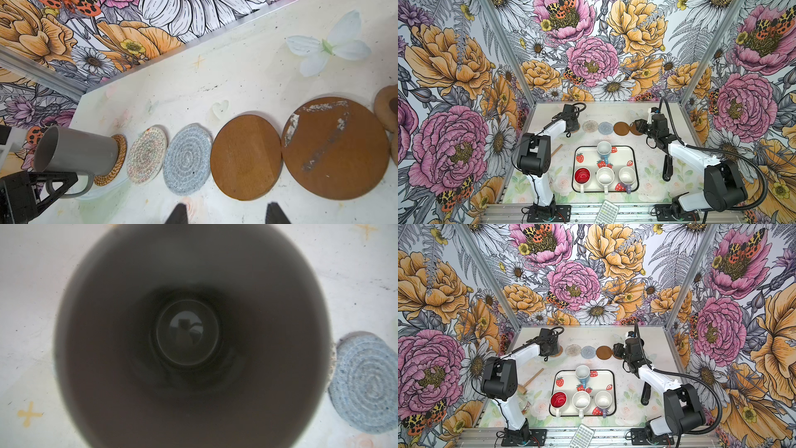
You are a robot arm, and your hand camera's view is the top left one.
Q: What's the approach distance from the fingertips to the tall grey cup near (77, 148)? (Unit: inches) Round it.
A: The tall grey cup near (77, 148) is 9 in ahead.
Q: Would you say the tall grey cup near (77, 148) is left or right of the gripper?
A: Should be left.
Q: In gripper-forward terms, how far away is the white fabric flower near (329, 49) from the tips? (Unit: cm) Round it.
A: Around 23 cm forward.
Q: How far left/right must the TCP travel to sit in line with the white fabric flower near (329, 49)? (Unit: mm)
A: From here, 154 mm to the right.
